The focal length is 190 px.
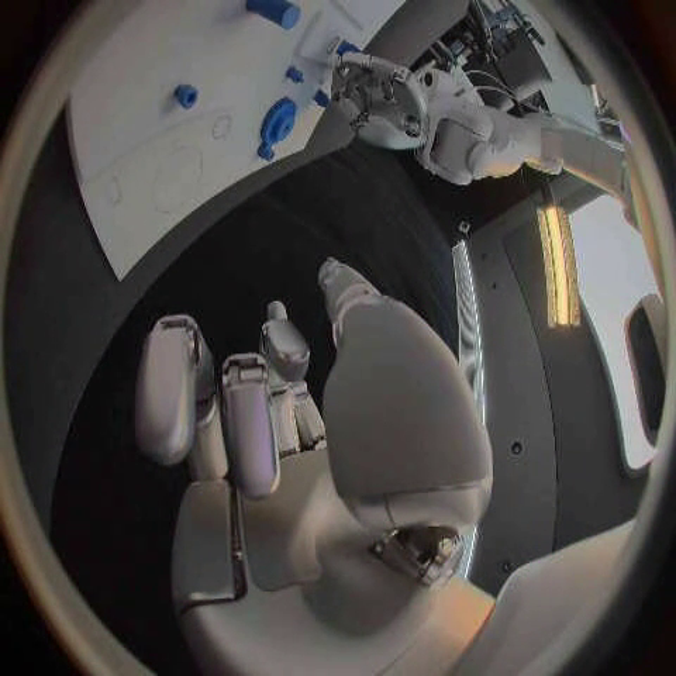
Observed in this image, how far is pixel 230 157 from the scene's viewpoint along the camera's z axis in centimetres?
17.9

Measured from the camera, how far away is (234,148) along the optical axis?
0.174 metres

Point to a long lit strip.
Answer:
(556, 266)
